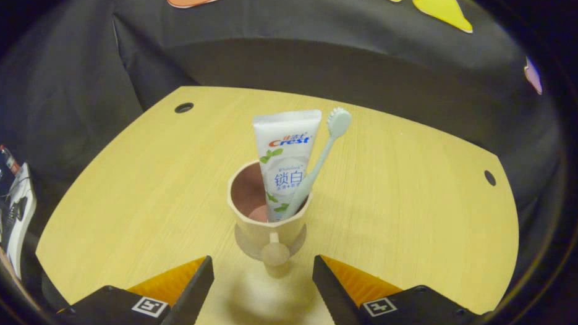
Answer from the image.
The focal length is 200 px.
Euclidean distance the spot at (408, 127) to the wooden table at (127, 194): 620 millimetres
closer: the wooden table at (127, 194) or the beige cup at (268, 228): the beige cup
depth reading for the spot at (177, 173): 291 millimetres
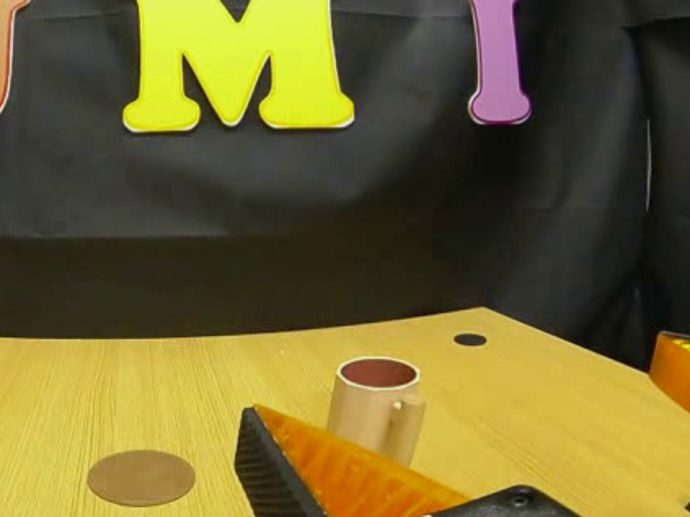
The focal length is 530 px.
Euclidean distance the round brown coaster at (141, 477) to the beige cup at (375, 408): 203 millimetres
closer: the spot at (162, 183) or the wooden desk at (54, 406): the wooden desk at (54, 406)
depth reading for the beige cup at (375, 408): 418 millimetres
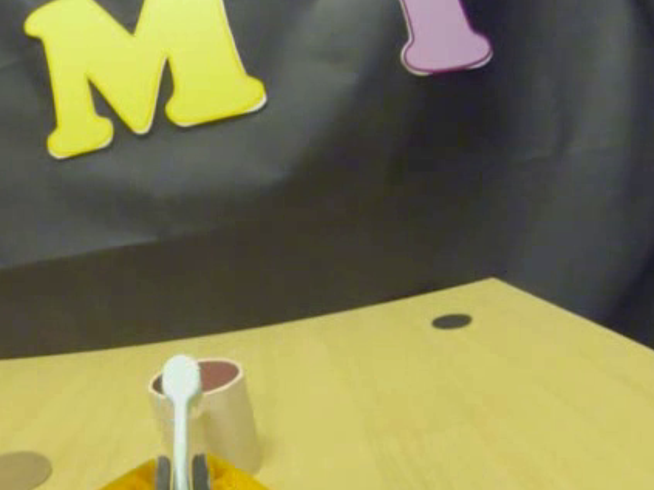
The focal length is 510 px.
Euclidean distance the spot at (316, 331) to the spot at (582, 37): 710 millimetres
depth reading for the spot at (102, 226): 686 millimetres
